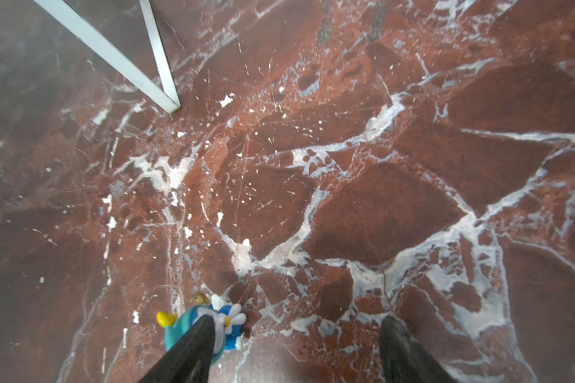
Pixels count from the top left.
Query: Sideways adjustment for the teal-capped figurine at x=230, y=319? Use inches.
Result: left: 1.5
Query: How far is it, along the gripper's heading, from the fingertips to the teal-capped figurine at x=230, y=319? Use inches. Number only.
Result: 1.2
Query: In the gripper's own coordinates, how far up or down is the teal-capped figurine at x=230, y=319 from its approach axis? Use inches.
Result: down: 1.4
